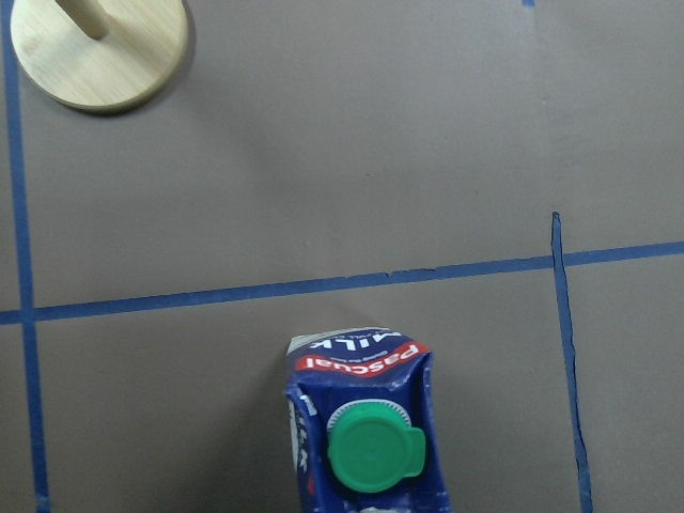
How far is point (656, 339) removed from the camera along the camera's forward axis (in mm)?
392

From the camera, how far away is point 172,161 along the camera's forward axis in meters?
0.374

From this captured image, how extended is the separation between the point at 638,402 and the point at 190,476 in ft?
1.139

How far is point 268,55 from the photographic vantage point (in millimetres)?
383

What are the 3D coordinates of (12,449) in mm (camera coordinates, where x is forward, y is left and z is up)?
(357, 239, -137)

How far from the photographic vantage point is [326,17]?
387mm

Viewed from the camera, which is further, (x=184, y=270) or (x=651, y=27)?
(x=651, y=27)

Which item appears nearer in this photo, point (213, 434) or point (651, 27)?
point (213, 434)

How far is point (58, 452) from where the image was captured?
35.9 cm

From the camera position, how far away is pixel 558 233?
0.391m

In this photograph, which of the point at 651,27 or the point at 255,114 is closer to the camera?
the point at 255,114

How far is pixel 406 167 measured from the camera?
1.265ft

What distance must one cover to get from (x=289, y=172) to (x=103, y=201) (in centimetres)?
14.0

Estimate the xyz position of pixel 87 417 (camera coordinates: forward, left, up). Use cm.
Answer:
(36.2, 18.6, -11.5)

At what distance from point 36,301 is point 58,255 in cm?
3.7

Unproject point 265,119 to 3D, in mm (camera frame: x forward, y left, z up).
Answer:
(380, 59, 107)

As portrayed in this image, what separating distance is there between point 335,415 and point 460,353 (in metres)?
0.213

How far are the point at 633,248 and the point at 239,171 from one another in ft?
1.032

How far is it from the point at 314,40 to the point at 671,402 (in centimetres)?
39.9

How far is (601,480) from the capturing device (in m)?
0.383

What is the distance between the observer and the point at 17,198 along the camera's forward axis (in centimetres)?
36.6
